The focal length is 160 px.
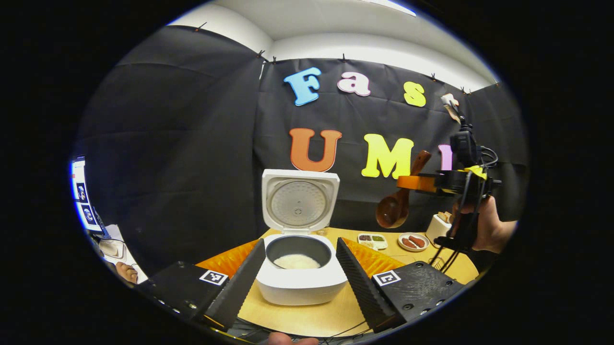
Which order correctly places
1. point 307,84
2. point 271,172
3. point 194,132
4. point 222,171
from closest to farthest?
point 271,172 → point 194,132 → point 222,171 → point 307,84

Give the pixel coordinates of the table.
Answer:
(312, 318)

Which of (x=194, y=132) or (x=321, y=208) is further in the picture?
(x=194, y=132)

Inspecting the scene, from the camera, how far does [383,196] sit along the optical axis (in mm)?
804

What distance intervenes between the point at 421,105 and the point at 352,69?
0.526 metres

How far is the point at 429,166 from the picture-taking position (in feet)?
2.349

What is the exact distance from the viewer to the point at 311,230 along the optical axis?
486 millimetres

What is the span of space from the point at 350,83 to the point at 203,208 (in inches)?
46.65

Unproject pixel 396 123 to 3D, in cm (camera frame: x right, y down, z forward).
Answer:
(53.8, -34.1, 74.8)

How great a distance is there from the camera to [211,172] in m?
0.678

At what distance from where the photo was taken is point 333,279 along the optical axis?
0.254 meters

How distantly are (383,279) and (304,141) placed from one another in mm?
853

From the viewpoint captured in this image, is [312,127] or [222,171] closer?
[222,171]

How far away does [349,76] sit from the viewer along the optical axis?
0.766 metres

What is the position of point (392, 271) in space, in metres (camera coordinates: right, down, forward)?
(0.053, 0.069, 0.065)

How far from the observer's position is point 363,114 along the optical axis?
0.789m

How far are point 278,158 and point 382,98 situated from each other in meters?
0.770

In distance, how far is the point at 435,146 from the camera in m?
0.681
